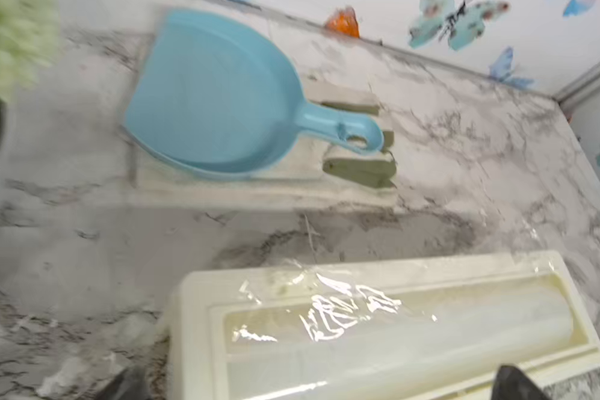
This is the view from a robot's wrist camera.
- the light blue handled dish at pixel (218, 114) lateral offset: 0.079 metres to the left
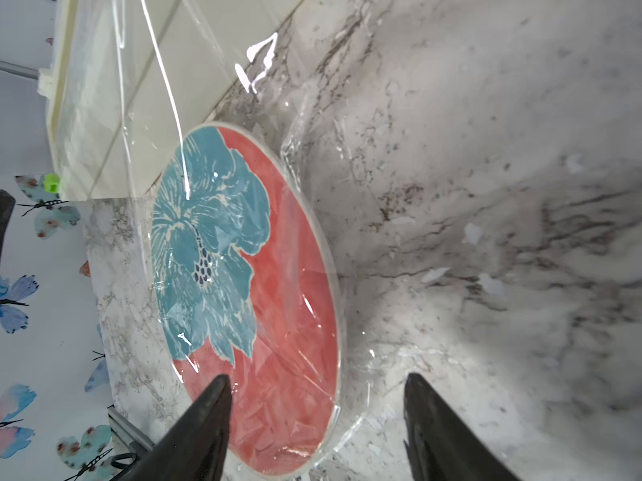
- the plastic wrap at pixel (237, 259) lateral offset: 0.046 metres to the left
